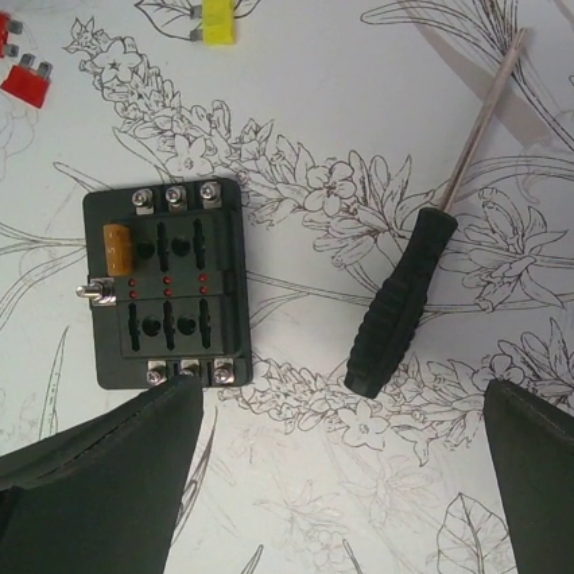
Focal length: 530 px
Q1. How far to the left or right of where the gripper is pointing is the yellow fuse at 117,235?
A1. Left: 8.2 cm

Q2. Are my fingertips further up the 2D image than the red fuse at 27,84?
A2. No

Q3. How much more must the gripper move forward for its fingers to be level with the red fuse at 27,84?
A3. 14.7 cm

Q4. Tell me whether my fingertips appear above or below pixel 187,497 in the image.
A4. Above

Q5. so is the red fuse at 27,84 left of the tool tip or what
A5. Yes

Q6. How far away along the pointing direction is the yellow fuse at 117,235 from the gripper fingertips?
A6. 7.1 cm

